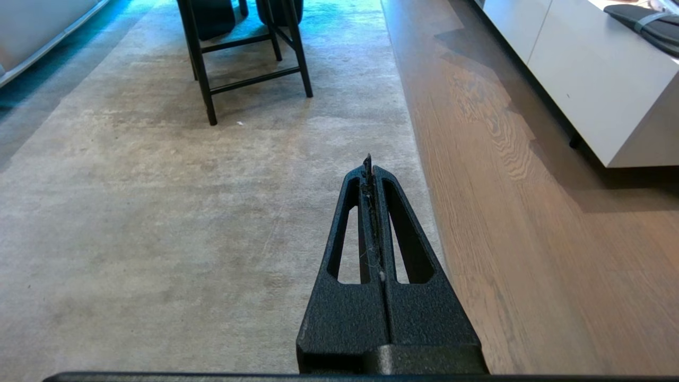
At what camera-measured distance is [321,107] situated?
1.341m

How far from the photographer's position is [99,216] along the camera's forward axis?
1015 millimetres

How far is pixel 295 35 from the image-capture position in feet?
3.971

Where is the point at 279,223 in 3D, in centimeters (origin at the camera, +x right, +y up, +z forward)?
(-16.9, -8.2, 97.9)

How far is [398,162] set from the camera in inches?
44.27

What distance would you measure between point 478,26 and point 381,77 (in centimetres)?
74.5

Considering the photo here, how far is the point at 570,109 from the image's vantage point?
104.9 centimetres

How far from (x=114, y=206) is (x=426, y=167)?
3.214ft

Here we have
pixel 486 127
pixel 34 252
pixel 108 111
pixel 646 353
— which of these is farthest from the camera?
pixel 108 111

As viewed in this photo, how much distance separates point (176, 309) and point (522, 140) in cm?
118.5

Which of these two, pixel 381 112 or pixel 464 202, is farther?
pixel 381 112

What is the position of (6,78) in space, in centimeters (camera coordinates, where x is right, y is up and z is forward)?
(-132.8, 46.1, 135.0)

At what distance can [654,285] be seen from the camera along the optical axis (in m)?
0.813

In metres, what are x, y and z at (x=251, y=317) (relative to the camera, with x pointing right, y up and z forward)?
(-0.205, -0.289, 0.802)

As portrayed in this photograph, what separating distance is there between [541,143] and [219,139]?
1.131 metres

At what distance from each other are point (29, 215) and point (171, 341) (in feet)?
2.194

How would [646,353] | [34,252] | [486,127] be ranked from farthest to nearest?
[486,127] > [34,252] > [646,353]

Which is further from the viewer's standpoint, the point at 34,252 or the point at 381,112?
the point at 381,112

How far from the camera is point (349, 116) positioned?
51.12 inches

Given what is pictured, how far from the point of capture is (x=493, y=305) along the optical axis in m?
0.798

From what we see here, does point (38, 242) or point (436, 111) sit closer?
point (38, 242)

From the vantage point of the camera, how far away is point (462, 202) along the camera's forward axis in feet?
3.287

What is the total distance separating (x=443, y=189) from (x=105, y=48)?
6.091 feet
